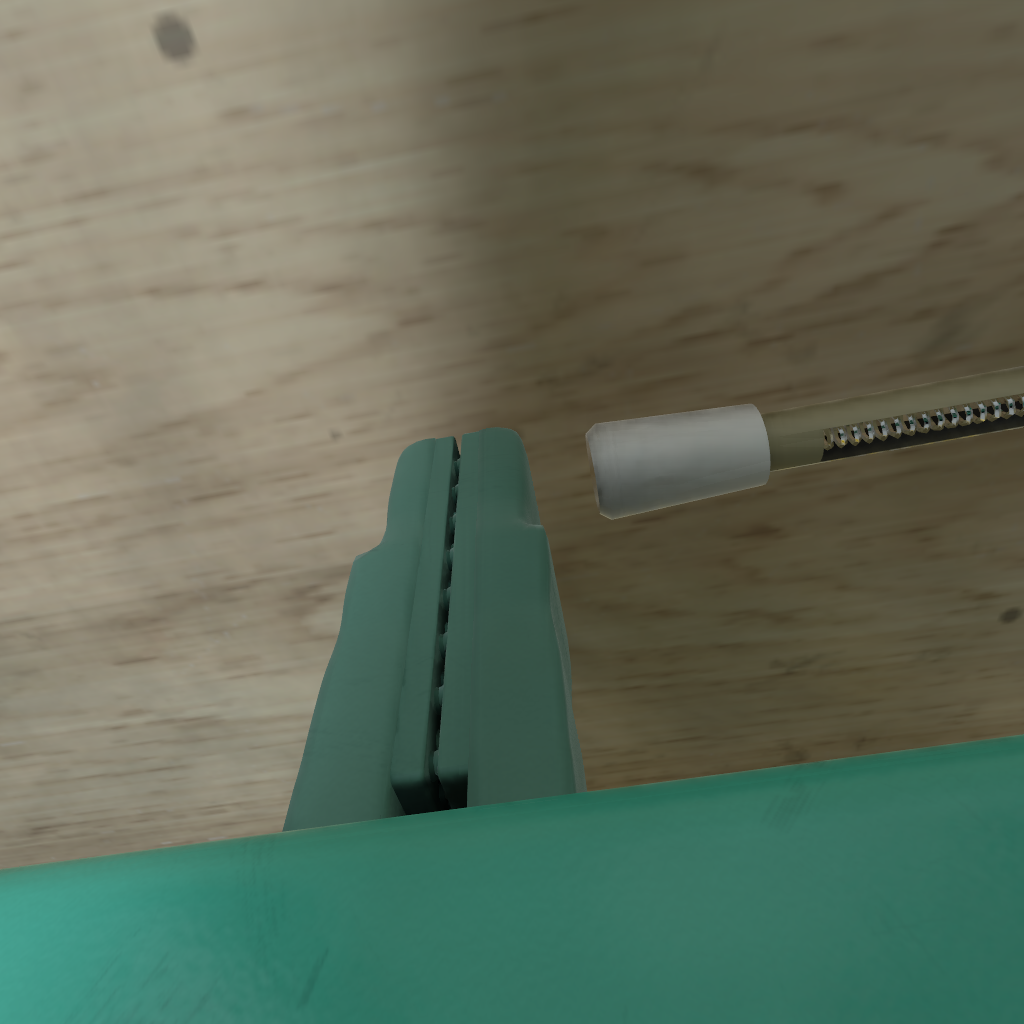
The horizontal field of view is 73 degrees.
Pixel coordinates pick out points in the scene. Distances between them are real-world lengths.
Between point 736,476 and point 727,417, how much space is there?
10mm

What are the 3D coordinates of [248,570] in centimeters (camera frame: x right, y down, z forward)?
(-6.2, 1.4, 16.0)

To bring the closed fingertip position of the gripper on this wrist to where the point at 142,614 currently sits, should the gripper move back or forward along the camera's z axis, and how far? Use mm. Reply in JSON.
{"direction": "forward", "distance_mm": 22}

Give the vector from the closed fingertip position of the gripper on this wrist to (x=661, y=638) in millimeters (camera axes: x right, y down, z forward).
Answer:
(47, 48, 31)

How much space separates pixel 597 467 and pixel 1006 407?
0.077 meters

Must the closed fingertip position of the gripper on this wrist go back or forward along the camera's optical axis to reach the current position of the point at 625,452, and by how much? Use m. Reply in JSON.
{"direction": "back", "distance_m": 0.027}

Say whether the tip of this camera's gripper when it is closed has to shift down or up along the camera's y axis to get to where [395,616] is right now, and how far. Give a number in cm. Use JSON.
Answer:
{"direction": "down", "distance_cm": 2.9}

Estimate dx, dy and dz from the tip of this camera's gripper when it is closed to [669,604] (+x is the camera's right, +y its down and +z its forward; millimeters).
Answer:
(47, 39, 25)

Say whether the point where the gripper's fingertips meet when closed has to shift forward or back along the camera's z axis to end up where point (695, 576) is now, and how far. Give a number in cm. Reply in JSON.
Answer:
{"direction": "forward", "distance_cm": 2.0}

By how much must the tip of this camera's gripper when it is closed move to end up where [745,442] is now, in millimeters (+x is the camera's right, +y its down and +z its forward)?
(48, 4, -27)

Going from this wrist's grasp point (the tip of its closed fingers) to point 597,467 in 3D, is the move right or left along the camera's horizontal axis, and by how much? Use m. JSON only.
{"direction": "right", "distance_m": 0.023}

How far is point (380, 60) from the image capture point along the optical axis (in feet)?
0.343

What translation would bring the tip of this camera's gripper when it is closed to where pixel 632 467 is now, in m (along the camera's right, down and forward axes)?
(0.029, 0.008, -0.027)

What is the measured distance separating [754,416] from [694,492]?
1.7 centimetres

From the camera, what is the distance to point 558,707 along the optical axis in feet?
0.228

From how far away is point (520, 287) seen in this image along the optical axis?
125 mm

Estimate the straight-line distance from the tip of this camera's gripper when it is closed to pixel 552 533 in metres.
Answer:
0.029

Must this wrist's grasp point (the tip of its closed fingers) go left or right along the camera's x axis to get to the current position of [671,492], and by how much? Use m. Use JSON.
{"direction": "right", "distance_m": 0.036}

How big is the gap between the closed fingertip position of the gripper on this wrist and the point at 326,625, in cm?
6.4

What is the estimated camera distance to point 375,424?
0.140 m
